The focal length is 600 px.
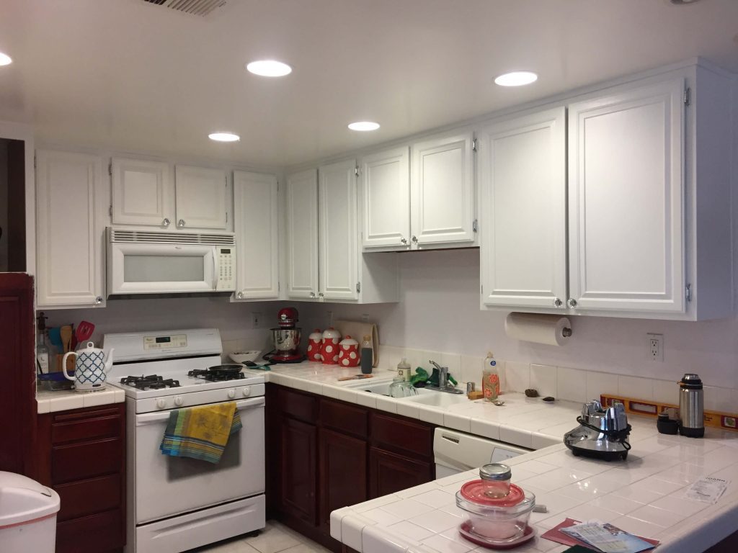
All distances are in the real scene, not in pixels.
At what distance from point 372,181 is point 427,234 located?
1.87 ft

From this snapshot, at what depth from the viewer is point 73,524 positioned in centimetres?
300

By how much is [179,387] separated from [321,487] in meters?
0.96

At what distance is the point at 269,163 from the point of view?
3.97 m

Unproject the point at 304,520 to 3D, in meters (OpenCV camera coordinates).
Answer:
(-0.38, 1.42, 3.47)

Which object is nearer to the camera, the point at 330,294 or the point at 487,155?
the point at 487,155

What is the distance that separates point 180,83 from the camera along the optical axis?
7.57 feet

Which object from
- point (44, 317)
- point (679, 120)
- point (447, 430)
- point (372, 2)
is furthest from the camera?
point (44, 317)

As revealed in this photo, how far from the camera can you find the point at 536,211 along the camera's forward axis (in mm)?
2580

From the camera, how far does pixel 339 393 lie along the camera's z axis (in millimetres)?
3180

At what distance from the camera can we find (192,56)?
6.66 ft

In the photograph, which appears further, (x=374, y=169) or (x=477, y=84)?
(x=374, y=169)

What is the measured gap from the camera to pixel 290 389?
11.7ft

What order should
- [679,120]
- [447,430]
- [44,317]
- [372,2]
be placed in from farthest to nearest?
[44,317]
[447,430]
[679,120]
[372,2]

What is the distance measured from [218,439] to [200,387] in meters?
0.30

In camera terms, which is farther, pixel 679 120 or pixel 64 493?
pixel 64 493

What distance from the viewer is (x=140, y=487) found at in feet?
10.2

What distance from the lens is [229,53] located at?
2.01 meters

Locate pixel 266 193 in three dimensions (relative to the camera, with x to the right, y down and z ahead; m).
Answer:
(-0.70, -0.57, 4.06)

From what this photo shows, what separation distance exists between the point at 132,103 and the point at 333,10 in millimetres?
1273

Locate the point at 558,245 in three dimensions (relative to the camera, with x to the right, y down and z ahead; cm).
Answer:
(79, -13, 249)

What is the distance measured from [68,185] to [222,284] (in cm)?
104

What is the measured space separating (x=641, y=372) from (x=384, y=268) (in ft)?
5.32
